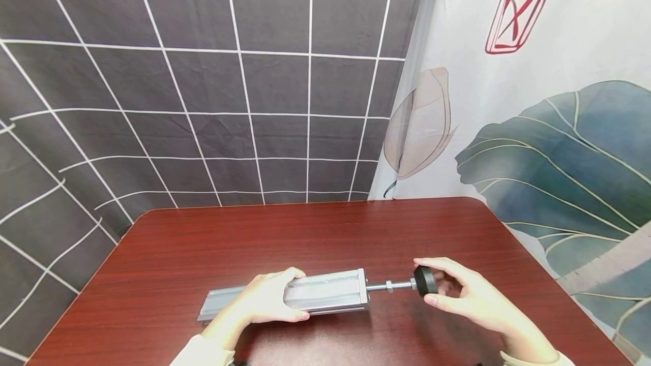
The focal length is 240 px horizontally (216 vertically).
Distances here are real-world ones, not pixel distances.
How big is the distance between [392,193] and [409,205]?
0.066 meters

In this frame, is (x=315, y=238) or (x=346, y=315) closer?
(x=346, y=315)

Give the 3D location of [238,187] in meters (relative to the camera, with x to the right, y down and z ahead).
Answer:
(-0.228, 0.013, 0.655)

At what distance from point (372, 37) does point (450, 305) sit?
486 mm

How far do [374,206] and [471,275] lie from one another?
392 mm

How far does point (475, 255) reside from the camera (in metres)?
0.565

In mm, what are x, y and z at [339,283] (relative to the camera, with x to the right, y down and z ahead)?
(29, 183, 388)

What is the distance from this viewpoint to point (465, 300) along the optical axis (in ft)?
1.028

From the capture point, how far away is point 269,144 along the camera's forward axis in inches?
22.23

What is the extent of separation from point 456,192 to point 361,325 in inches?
19.86

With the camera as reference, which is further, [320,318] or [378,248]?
[378,248]

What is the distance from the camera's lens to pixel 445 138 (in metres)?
0.574

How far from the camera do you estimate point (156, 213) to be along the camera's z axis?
668 mm

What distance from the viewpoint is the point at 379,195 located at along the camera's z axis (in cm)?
71.1

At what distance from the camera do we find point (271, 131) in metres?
0.539

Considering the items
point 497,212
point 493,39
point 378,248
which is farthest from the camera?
point 497,212

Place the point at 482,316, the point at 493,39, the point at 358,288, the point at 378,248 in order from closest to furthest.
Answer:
the point at 482,316
the point at 358,288
the point at 493,39
the point at 378,248

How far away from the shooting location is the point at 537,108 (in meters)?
0.530

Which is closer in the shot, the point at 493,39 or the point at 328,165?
the point at 493,39

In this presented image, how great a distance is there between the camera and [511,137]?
577mm

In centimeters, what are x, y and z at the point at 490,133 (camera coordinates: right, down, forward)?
(41.7, -13.5, 59.0)

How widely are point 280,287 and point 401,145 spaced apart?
1.549ft

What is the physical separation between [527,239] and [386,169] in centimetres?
37.7
